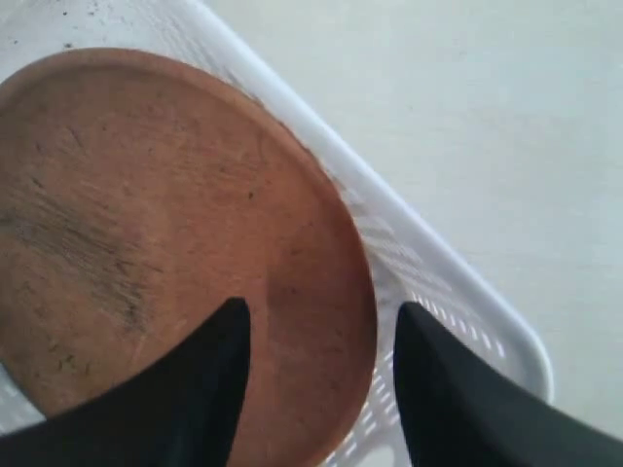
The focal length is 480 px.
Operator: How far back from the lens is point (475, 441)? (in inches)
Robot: Around 2.6 inches
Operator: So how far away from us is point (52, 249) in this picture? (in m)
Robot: Around 0.167 meters
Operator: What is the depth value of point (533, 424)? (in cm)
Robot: Around 6.7 centimeters
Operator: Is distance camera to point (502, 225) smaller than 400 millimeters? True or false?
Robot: True
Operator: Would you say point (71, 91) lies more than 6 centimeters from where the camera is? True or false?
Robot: True
